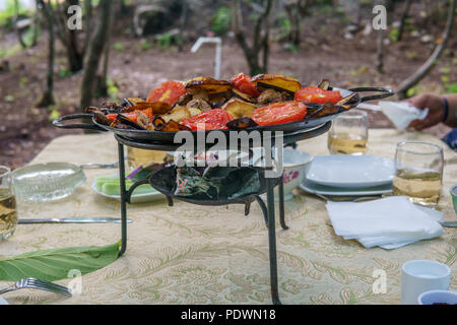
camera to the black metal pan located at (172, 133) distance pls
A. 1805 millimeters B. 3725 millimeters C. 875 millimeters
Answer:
C. 875 millimeters
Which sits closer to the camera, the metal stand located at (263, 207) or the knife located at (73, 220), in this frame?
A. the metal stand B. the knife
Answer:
A. the metal stand
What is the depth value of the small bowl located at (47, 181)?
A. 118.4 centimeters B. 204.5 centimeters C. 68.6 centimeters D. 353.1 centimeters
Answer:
A. 118.4 centimeters
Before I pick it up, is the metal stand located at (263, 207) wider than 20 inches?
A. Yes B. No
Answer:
B. No
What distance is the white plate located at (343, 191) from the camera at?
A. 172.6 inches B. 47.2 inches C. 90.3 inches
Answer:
B. 47.2 inches
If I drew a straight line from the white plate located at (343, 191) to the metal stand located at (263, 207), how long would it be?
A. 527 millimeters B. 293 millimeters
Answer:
B. 293 millimeters
